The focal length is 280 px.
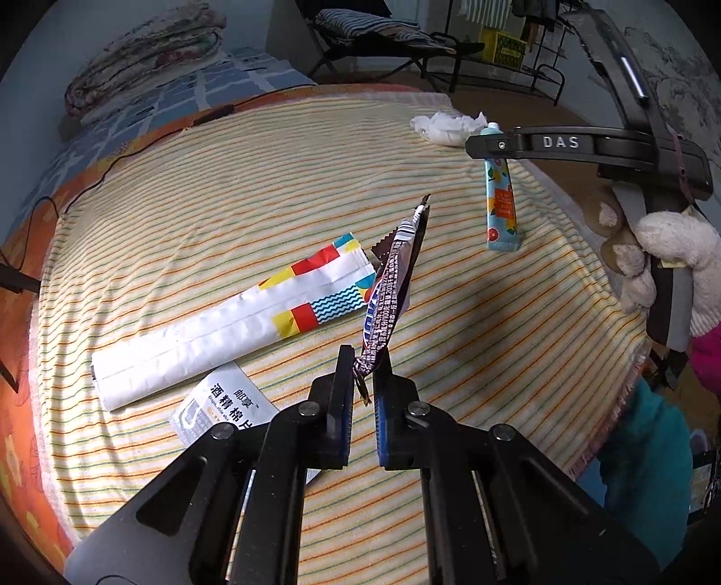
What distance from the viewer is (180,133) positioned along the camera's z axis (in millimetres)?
261

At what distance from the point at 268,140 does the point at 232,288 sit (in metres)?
0.19

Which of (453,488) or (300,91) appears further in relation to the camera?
(300,91)

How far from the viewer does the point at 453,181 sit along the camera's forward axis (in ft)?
0.81

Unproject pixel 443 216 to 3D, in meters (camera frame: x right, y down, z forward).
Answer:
(0.068, -0.056, 0.218)

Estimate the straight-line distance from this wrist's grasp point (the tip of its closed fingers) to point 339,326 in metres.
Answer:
0.03

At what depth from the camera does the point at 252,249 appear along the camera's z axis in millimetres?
183

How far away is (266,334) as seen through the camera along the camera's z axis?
0.471 ft

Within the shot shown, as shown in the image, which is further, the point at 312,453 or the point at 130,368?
the point at 130,368

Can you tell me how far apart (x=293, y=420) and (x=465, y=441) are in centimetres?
5.1

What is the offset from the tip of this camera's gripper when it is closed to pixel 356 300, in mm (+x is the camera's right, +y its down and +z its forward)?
(-2, -25, 33)

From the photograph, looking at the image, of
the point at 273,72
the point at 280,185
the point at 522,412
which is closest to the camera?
the point at 522,412

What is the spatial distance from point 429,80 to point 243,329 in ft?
4.83

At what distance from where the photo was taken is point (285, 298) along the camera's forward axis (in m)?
0.15

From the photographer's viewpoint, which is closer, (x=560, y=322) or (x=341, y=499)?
(x=341, y=499)

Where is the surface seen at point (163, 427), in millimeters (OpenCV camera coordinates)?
(-113, 83, 114)

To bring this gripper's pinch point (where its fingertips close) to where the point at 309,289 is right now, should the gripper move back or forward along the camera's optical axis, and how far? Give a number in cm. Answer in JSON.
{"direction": "forward", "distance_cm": 2.7}

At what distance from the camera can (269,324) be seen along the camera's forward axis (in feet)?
0.48

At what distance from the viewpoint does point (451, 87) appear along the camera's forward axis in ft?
4.36

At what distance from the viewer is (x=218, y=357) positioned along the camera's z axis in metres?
0.14

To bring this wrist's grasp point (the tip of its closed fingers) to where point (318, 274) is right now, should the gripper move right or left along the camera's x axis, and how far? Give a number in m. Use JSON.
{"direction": "left", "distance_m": 0.024}

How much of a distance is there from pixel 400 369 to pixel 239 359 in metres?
0.09

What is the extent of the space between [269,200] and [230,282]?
0.08 meters

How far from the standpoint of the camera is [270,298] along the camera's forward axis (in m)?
0.15

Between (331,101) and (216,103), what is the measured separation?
1.031 feet

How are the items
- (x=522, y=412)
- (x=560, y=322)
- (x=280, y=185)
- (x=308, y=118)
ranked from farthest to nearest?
(x=308, y=118)
(x=280, y=185)
(x=560, y=322)
(x=522, y=412)

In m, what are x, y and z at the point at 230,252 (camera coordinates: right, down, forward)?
(-0.092, -0.023, 0.181)
